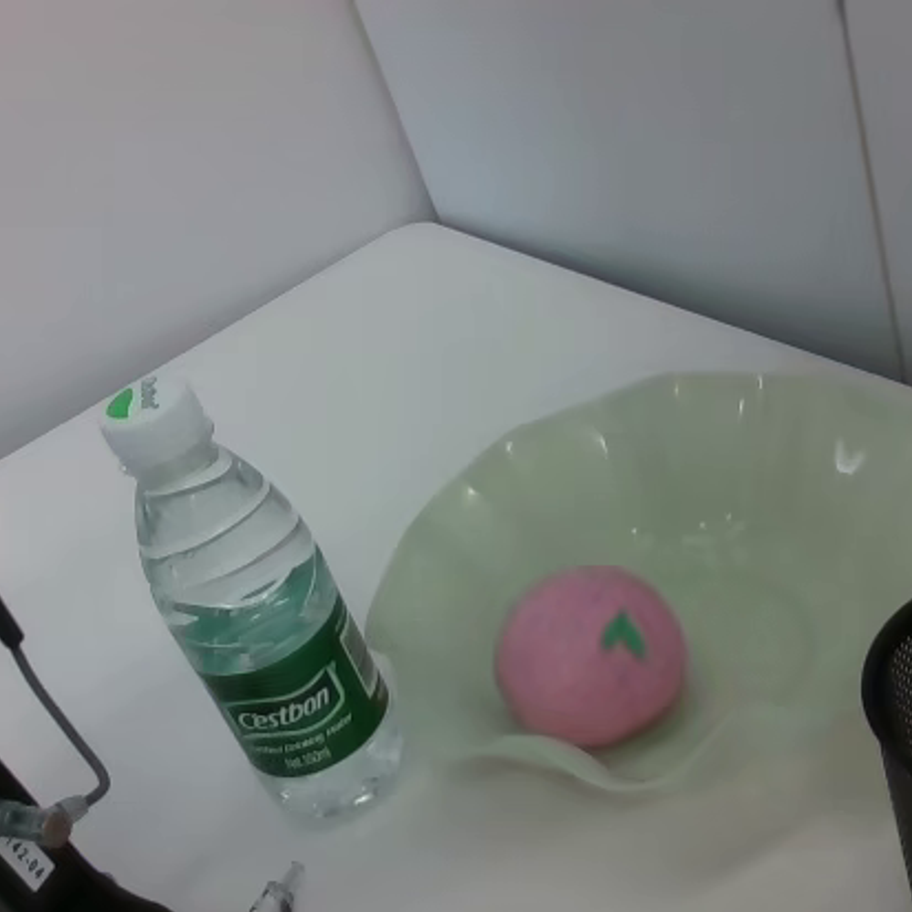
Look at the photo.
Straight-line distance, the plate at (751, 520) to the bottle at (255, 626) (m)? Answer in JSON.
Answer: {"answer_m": 0.214}
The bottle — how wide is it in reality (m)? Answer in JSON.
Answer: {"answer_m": 0.058}
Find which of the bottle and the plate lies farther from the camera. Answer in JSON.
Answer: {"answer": "plate"}
